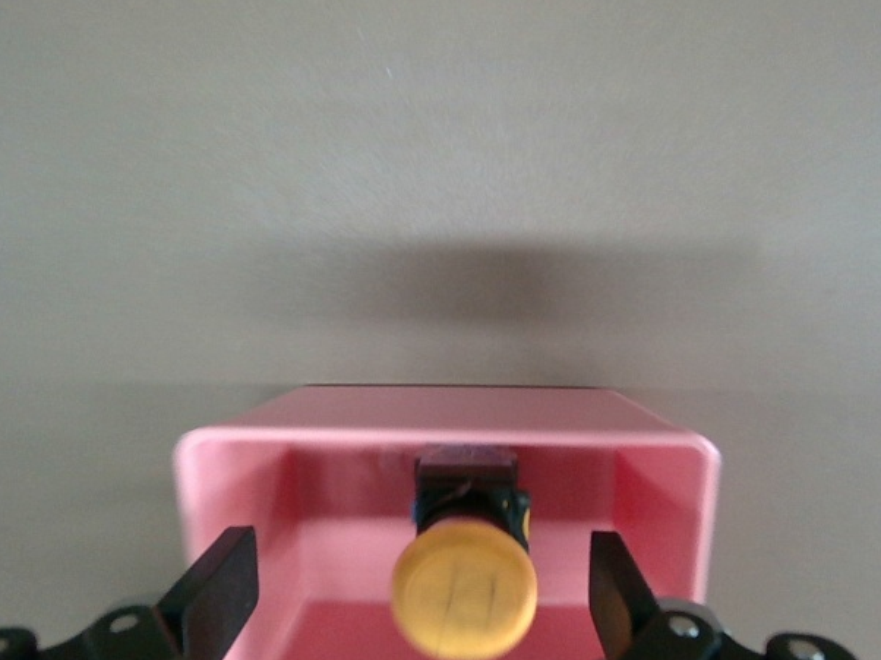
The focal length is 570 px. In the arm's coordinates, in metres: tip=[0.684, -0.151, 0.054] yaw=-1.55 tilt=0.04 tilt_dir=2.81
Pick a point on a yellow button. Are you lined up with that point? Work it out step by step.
Yellow button: pixel (464, 584)
Going straight down, the gripper lands at: (428, 545)
Gap right in the picture ≈ 0.011 m
Gap up in the picture ≈ 0.001 m
Picture right, in the arm's axes = (cos(yaw), sin(yaw)) = (cos(-1.55), sin(-1.55)) = (0.021, -1.000)
Picture up, in the arm's axes = (-sin(yaw), cos(yaw)) = (1.000, 0.021)
Move = gap right · picture right + gap up · picture up = 0.011 · (0.021, -1.000) + 0.001 · (1.000, 0.021) = (0.001, -0.011) m
Goal = tip + move = (0.684, -0.151) + (0.001, -0.011) = (0.685, -0.162) m
Length of the move = √(0.001² + (-0.011)²) = 0.011 m
Lined up (within 0.02 m)? 0.011 < 0.02, so yes
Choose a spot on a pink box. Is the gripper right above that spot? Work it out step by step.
Pink box: pixel (310, 467)
Going straight down, the gripper lands at: (428, 545)
Gap right in the picture ≈ -0.051 m
Gap up in the picture ≈ -0.001 m
Picture right, in the arm's axes = (cos(yaw), sin(yaw)) = (cos(-1.55), sin(-1.55)) = (0.021, -1.000)
Picture up, in the arm's axes = (-sin(yaw), cos(yaw)) = (1.000, 0.021)
Move = gap right · picture right + gap up · picture up = -0.051 · (0.021, -1.000) + (-0.001) · (1.000, 0.021) = (-0.002, 0.051) m
Goal = tip + move = (0.684, -0.151) + (-0.002, 0.051) = (0.682, -0.100) m
Length of the move = √((-0.002)² + 0.051²) = 0.051 m
Lined up (within 0.02 m)? 0.051 ≥ 0.02, so no
